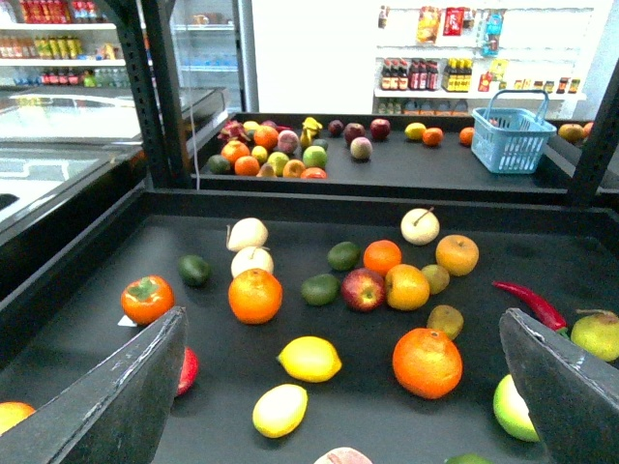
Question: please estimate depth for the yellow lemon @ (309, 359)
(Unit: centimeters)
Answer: 57.4

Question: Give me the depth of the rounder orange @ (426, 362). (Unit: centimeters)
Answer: 53.3

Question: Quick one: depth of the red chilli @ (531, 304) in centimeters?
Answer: 71.0

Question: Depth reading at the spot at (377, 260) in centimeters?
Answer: 77.4

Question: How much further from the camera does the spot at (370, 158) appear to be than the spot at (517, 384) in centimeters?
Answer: 131.2

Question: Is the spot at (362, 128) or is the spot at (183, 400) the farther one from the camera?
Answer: spot at (362, 128)

